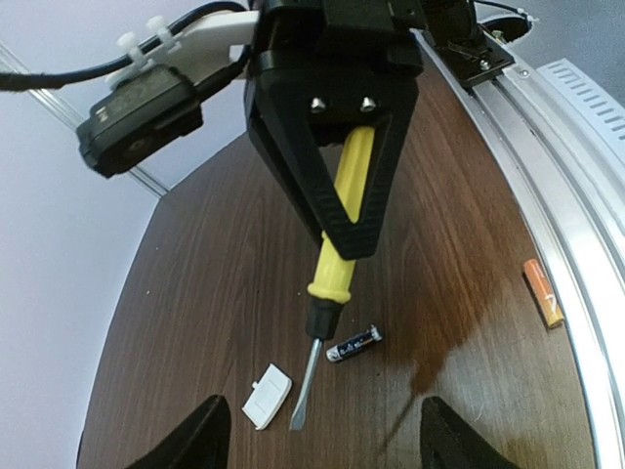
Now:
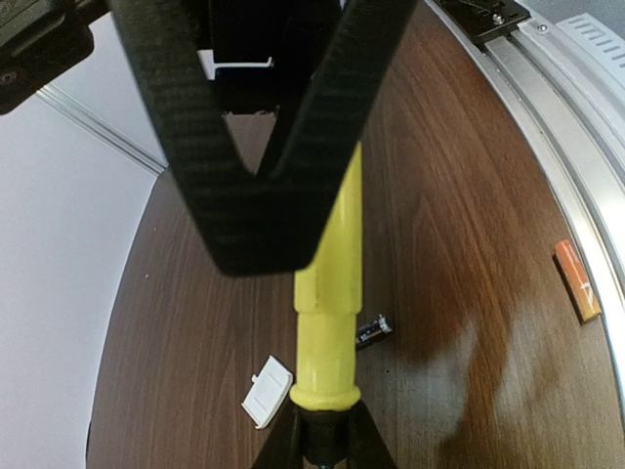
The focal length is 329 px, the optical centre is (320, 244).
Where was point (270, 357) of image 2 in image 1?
[271, 364]
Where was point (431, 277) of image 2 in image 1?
[417, 292]
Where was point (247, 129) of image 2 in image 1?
[251, 158]
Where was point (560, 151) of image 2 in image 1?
[532, 184]
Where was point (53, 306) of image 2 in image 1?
[52, 315]
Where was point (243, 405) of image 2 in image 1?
[244, 409]
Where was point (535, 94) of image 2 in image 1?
[514, 133]
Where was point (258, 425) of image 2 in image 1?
[257, 427]
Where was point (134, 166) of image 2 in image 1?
[137, 186]
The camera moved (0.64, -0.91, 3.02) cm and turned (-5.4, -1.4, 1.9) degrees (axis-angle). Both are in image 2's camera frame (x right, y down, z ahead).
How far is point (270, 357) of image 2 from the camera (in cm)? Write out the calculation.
Match in image 1: (271, 364)
Lens distortion: too large to triangulate
Depth by eye ≈ 24.0 cm
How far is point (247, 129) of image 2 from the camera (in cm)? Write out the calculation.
Match in image 1: (251, 158)
Lens distortion: too large to triangulate
Depth by eye ≈ 48.9 cm
